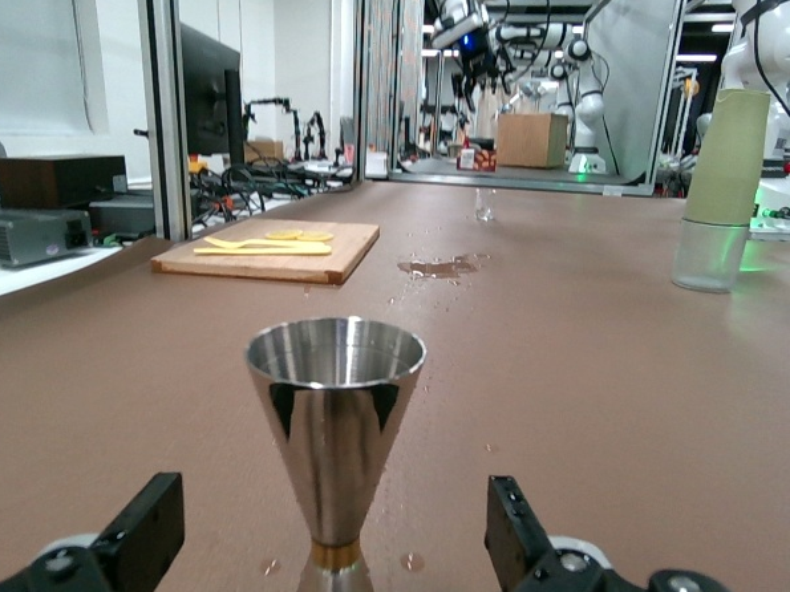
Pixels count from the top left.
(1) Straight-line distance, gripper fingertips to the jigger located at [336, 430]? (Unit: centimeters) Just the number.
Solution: 3.6
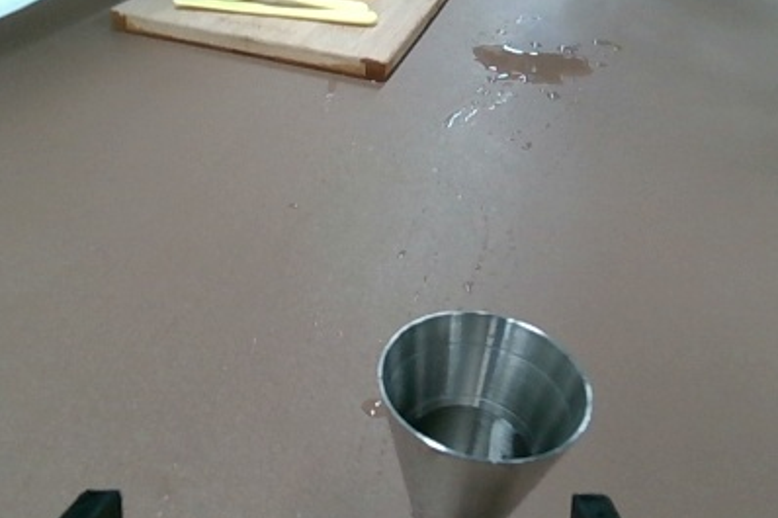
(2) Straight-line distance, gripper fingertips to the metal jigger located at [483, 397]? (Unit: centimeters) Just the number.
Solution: 4.5
